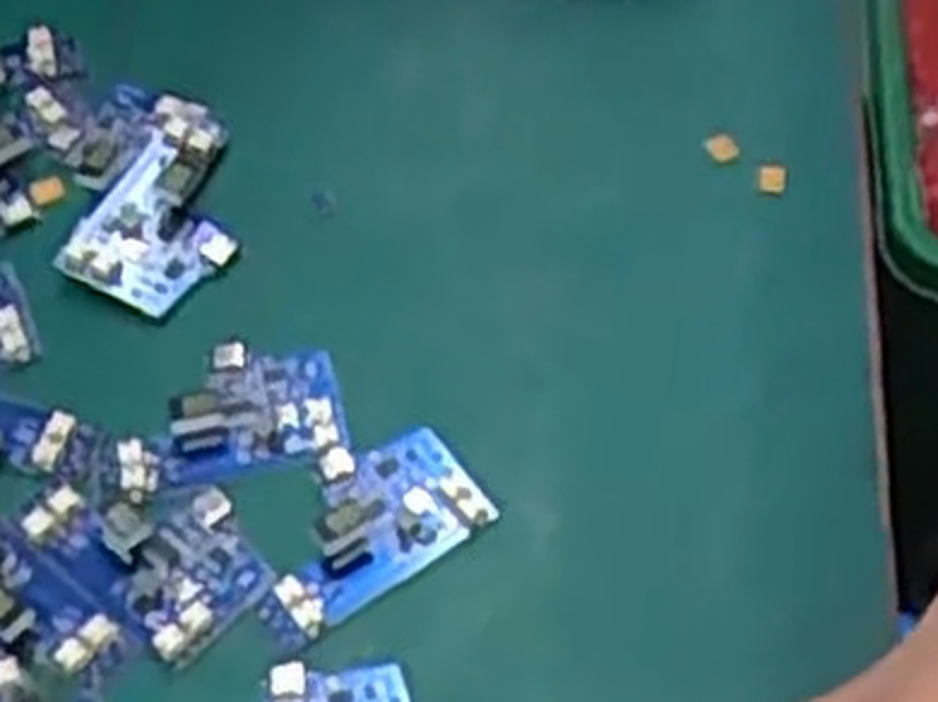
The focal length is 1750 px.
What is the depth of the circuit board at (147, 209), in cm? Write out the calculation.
Opposite edges: (209, 112), (92, 293)
Real size: about 5.7 cm
Apparent size = sqrt((209 - 92)^2 + (293 - 112)^2) = 216 px
Depth = focal length * real size / apparent size = 1750 * 5.7 / 216 = 46.2 cm
